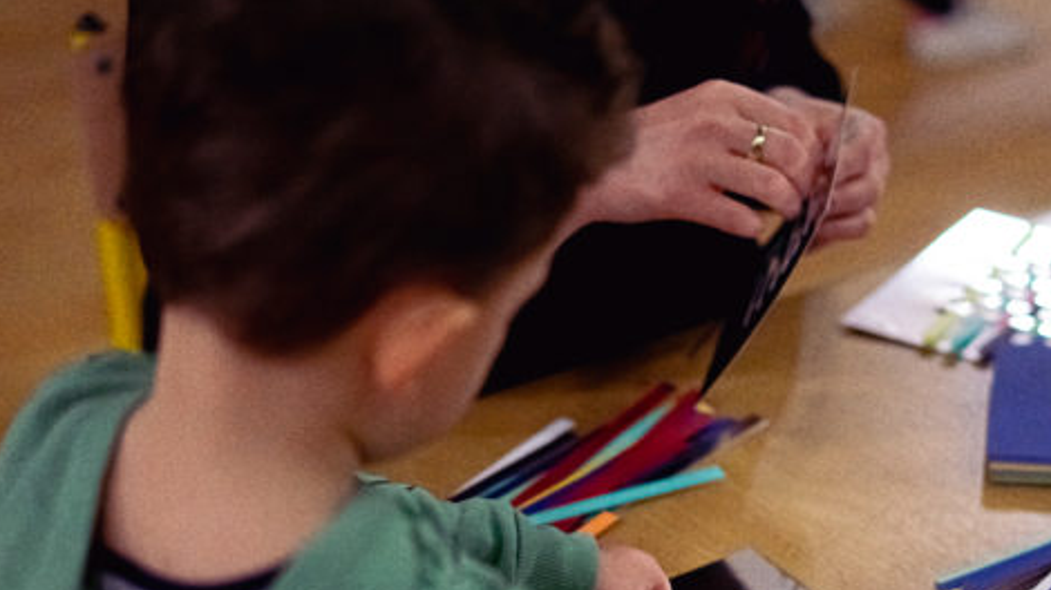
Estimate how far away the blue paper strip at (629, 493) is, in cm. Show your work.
Opposite edges: (536, 521), (723, 469)
True size ≈ 13.7 cm
Size in pixels = √((723 - 536)² + (521 - 469)²) = 194 px
Focal length ≈ 1730 px
Distance from the camera = focal length · true size / size in pixels = 1730 · 13.7 / 194 = 122.2 cm
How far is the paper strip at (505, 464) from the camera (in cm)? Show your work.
Opposite edges: (457, 500), (572, 420)
True size ≈ 10.4 cm
Size in pixels = √((572 - 457)² + (500 - 420)²) = 140 px
Distance from the camera = focal length · true size / size in pixels = 1730 · 10.4 / 140 = 128.5 cm
